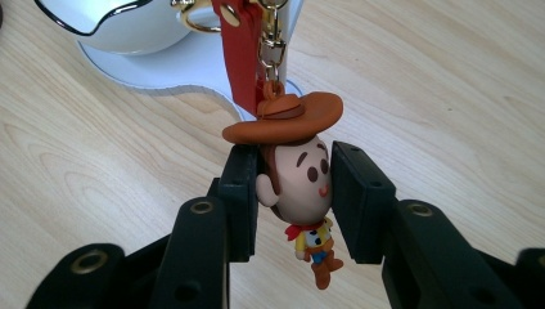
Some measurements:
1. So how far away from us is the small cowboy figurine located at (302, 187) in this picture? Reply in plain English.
3.6 inches, roughly.
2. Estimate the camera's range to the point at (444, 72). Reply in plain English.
Estimated at 10.1 inches.
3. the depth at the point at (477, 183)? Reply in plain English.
It's about 9.5 inches away.
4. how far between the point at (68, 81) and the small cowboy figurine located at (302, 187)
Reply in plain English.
roughly 10.7 inches
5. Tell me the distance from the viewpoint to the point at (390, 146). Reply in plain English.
About 9.7 inches from the camera.
